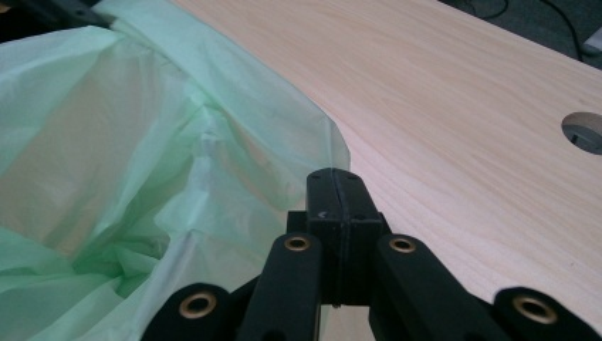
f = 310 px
Using depth, how far is the surface at (568, 29) from the surface at (599, 128)?
A. 0.968 m
B. 1.541 m
B. 1.541 m

Find the depth of the surface at (243, 149).
A. 0.275 m
B. 0.171 m
C. 0.106 m
D. 0.445 m
B. 0.171 m

Which has more distance from the camera: the surface at (599, 128) or the surface at (537, 30)?
A. the surface at (599, 128)
B. the surface at (537, 30)
B. the surface at (537, 30)

What is the distance between the surface at (537, 30) and the surface at (480, 104), measured point to point?
A. 0.645 m
B. 1.498 m
C. 0.983 m
B. 1.498 m

How far away from the viewer does the surface at (413, 183) sit?
A. 0.369 m
B. 0.262 m
B. 0.262 m

